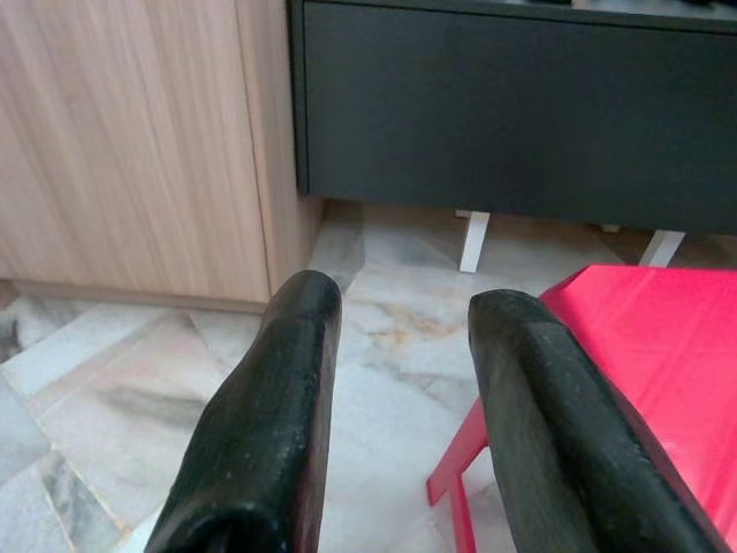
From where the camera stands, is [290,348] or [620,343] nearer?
[290,348]

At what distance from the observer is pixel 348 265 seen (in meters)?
1.049

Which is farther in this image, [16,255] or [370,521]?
[16,255]

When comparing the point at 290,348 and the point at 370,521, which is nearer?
the point at 290,348

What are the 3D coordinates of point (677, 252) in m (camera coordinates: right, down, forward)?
(0.747, -0.061, 1.129)

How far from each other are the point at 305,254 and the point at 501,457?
3.042 ft

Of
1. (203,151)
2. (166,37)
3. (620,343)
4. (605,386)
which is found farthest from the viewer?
(203,151)

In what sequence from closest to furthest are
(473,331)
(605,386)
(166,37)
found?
(605,386), (473,331), (166,37)

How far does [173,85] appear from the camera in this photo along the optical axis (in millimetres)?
591

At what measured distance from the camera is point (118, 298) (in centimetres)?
87.4

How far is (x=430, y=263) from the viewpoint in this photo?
1068 millimetres

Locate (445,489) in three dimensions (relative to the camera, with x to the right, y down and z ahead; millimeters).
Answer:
(93, 268, 590)

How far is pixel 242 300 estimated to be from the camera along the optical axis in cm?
81.7

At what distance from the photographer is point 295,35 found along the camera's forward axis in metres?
0.688

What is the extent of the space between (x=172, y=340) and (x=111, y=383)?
0.394 feet

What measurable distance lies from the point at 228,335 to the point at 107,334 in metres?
0.218

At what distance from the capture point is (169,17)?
540 millimetres

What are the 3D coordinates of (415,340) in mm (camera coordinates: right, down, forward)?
(82, 119, 886)

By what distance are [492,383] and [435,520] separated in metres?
0.629

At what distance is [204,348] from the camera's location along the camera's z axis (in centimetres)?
84.0

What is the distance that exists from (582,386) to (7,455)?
33.72 inches

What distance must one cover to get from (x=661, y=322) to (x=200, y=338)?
74.8 cm

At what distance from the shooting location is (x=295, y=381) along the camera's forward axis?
62 millimetres
